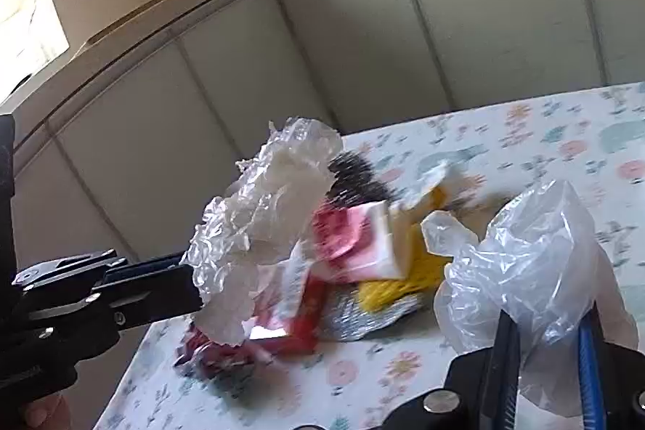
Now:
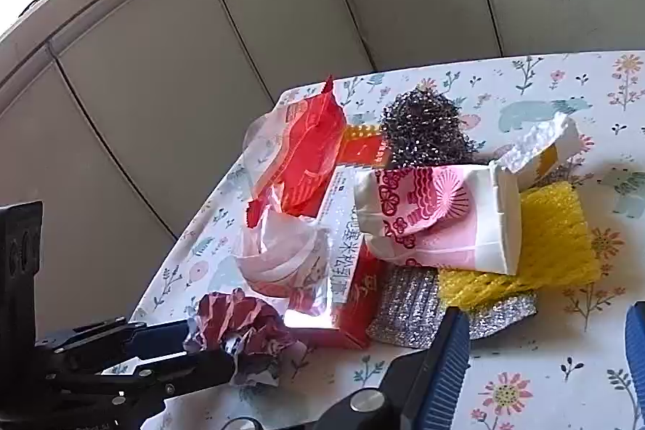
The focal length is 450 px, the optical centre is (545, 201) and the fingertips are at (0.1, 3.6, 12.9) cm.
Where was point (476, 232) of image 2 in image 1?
[377, 251]
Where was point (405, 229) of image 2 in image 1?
[333, 254]
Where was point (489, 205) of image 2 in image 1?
[382, 230]
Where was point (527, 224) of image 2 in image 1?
[417, 243]
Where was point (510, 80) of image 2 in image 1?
[426, 138]
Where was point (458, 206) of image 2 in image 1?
[365, 234]
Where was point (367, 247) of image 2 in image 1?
[311, 271]
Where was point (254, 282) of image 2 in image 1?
[226, 311]
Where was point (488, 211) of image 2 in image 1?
[382, 235]
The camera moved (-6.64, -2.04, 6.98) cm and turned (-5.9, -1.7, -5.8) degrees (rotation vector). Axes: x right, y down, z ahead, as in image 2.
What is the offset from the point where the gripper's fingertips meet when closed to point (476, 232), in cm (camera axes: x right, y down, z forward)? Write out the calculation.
Match in image 1: (377, 251)
Lens distortion: too large to triangulate
Estimated depth ≈ 19.7 cm
Right of the camera = (x − centre x) × depth / focal length = (476 − 545) × 19.7 / 450 = -3.0 cm
Down from the camera = (y − centre y) × depth / focal length = (232 − 201) × 19.7 / 450 = 1.4 cm
Offset = (right, down, depth) − fingertips = (-3.0, 1.4, 19.7) − (0.1, 3.6, 12.9) = (-3.1, -2.2, 6.8) cm
Is that point where the fingertips would close? no
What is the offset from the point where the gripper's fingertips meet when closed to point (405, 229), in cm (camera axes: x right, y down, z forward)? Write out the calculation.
Match in image 1: (333, 254)
Lens distortion: too large to triangulate
Estimated depth ≈ 20.7 cm
Right of the camera ≈ -6.7 cm
Down from the camera ≈ 1.4 cm
Offset = (right, down, depth) − fingertips = (-6.7, 1.4, 20.7) − (0.1, 3.6, 12.9) = (-6.8, -2.2, 7.8) cm
Is that point where the fingertips would close? no
